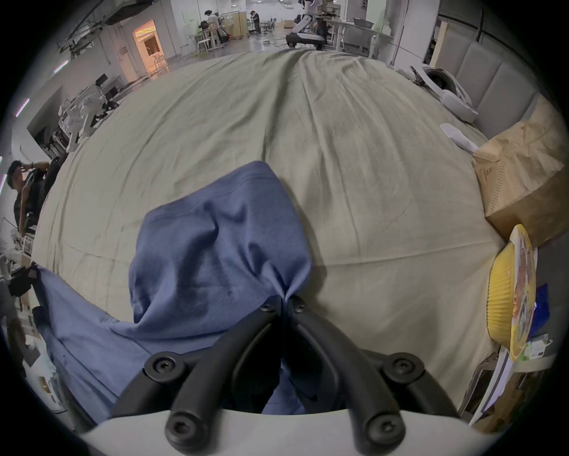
From the camera's viewpoint, the farther of the spot at x=160, y=263 and the spot at x=193, y=175 is the spot at x=193, y=175.
From the look of it, the spot at x=223, y=218 is 12.9 cm from the camera.
The distance between the lens and the spot at x=320, y=166 is 14.8 cm.
The spot at x=266, y=192 is at a depth of 13.0 cm.
From where the picture was taken, the spot at x=371, y=210 is about 13.1 cm away.
The estimated depth of the spot at x=367, y=207 from the camera is 13.2 cm.
The spot at x=320, y=166 lies at a distance from the spot at x=193, y=175 of about 12.5 cm.
